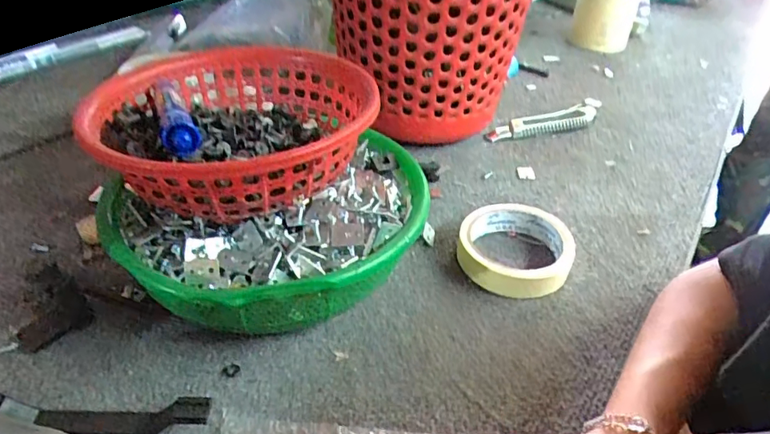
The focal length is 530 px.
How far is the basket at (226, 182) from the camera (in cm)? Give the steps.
Edges: (73, 117), (377, 117)
Physical span ~ 22.5 cm
Span in pixels = 377 - 73 = 304 px
Distance from the camera = focal length * physical span / span in pixels = 530 * 22.5 / 304 = 39.2 cm
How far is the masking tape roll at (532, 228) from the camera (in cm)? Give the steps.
Edges: (455, 251), (575, 251)
Physical span ~ 10.1 cm
Span in pixels = 575 - 455 = 120 px
Distance from the camera = focal length * physical span / span in pixels = 530 * 10.1 / 120 = 44.6 cm
